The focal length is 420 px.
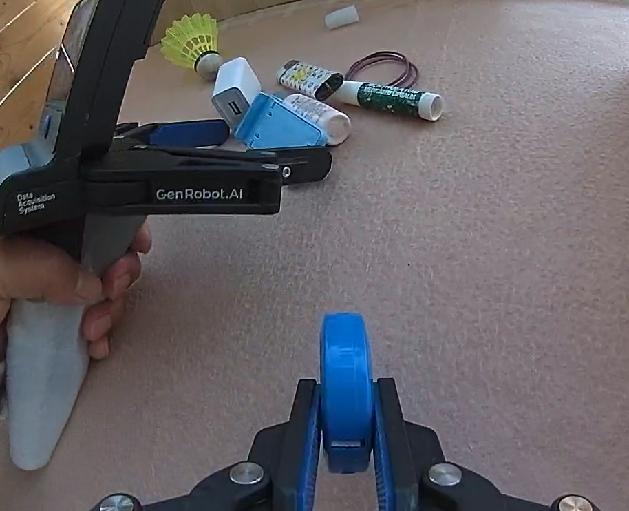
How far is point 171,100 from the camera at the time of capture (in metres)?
0.386

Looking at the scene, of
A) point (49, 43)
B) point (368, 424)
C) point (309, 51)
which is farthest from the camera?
point (49, 43)

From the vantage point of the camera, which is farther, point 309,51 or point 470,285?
point 309,51

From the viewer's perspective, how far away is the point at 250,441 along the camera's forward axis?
0.163 meters

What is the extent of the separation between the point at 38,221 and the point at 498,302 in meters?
0.186

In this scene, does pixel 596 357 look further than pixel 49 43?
No

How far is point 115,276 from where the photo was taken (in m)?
0.204

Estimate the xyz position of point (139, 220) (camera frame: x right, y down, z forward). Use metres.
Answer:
(-0.090, -0.019, 0.205)

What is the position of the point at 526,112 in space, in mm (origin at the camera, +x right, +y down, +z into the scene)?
(117, -82, 208)

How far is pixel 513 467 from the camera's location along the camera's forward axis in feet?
0.397

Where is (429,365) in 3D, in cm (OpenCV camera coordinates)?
(4.4, 4.2, 15.4)

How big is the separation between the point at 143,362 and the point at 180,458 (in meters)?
0.061

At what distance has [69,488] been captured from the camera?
0.182 meters

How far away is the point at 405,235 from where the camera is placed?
193 millimetres

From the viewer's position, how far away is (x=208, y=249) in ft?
0.778

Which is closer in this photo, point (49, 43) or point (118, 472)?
point (118, 472)

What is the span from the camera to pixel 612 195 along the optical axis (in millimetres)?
161

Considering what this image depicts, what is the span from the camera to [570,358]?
0.133m

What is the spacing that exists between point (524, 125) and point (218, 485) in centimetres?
22.0

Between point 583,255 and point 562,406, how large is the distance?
0.216 ft

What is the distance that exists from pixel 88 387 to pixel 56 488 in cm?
6.6

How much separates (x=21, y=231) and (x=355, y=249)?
0.154m

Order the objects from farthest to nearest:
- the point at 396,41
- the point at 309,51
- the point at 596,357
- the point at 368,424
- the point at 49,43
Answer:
the point at 49,43 → the point at 309,51 → the point at 396,41 → the point at 596,357 → the point at 368,424
